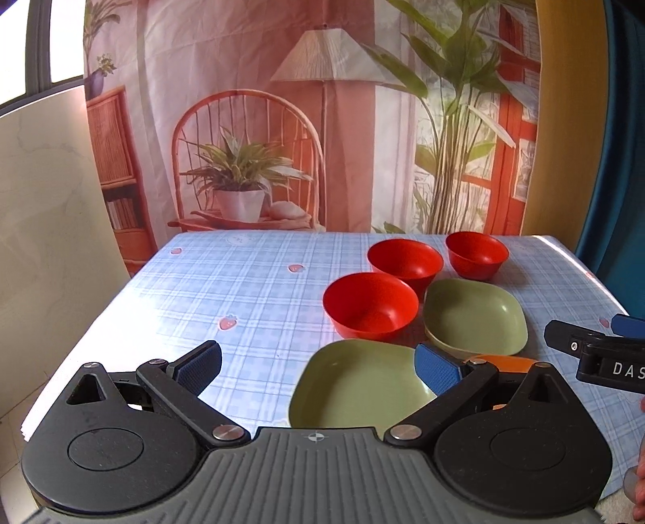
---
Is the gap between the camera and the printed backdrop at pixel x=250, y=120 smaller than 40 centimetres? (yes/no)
no
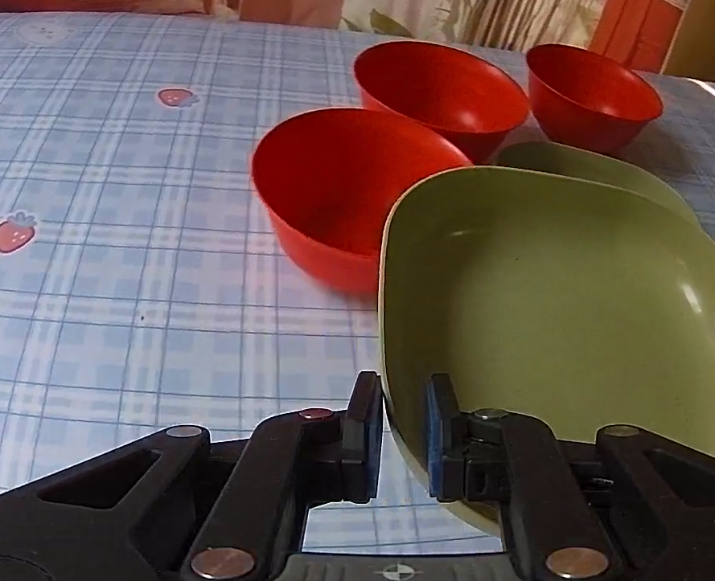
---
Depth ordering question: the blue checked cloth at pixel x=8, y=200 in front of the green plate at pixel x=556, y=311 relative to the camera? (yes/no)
no
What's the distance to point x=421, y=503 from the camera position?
Maybe 23.1 centimetres.
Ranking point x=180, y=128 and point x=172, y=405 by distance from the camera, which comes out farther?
point x=180, y=128
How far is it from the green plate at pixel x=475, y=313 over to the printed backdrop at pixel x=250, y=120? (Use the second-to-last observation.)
I'd say 57.0 centimetres.
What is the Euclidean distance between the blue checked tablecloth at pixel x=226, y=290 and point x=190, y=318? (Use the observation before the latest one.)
I get 7.8 centimetres.
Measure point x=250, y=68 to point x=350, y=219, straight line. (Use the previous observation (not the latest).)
Close to 41.6 centimetres.
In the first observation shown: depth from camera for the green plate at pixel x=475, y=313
The green plate at pixel x=475, y=313 sits about 37.9 centimetres away.
